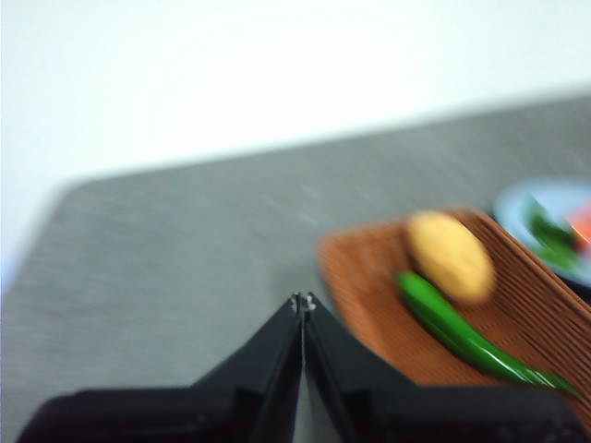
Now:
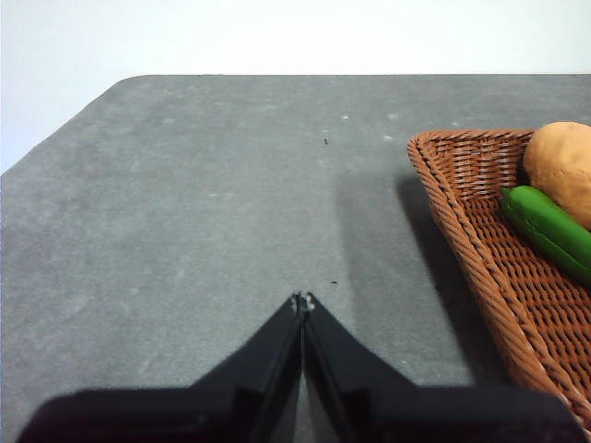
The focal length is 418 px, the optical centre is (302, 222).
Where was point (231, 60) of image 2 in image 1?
[161, 157]
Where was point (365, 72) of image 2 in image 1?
[283, 146]
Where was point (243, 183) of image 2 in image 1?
[190, 296]
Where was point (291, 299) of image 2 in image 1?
on the gripper
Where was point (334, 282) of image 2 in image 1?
hidden
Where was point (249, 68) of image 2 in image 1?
[179, 161]
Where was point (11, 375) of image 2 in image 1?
out of view
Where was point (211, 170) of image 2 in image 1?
[160, 287]
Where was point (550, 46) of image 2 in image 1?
[434, 98]
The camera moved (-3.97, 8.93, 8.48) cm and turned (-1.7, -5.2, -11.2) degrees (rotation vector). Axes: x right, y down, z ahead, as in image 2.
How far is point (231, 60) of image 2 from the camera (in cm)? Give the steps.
Same point in image 1: (161, 157)
Lens distortion: small
Without the rotation = (161, 157) rotated by (1.7, 5.2, 11.2) degrees = (217, 124)
Shift in y = 124 - 60 = 64 px
Pixels from centre = 124 - 222 = -98 px
Depth = (focal length * move down - pixels from centre * move ahead) / shift = (418 * 8.93 - (-98) * 8.48) / 64 = (3732.74 - (-831.04)) / 64 = 4563.78 / 64 = 71.3 cm
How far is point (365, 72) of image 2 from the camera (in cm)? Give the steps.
Same point in image 1: (283, 146)
Lens distortion: small
Without the rotation = (283, 146) rotated by (1.7, 5.2, 11.2) degrees = (337, 134)
Shift in y = 134 - 72 = 62 px
Pixels from centre = 134 - 222 = -88 px
Depth = (focal length * move down - pixels from centre * move ahead) / shift = (418 * 8.93 - (-88) * 8.48) / 62 = (3732.74 - (-746.24)) / 62 = 4478.98 / 62 = 72.2 cm
